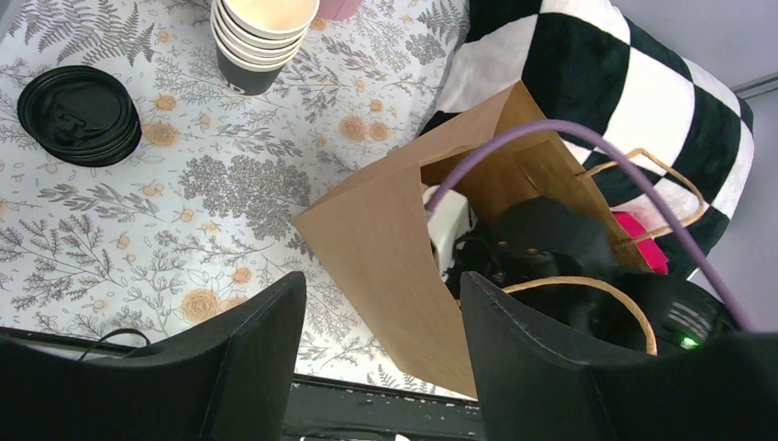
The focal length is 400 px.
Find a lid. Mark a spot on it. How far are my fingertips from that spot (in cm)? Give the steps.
Where the fingertips would meet: pixel (385, 274), depth: about 14.9 cm
Lid: pixel (76, 112), depth: about 38.6 cm
Ahead = object depth - fingertip depth = 38.6 - 14.9 = 23.7 cm
Right of the fingertips: about -30.9 cm
Down from the fingertips: about -13.0 cm
Total distance = sqrt(ahead^2 + right^2 + down^2) = sqrt(23.7^2 + (-30.9)^2 + (-13.0)^2) = 41.1 cm
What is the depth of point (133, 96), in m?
0.446
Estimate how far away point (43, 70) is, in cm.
41.1
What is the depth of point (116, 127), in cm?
39.3
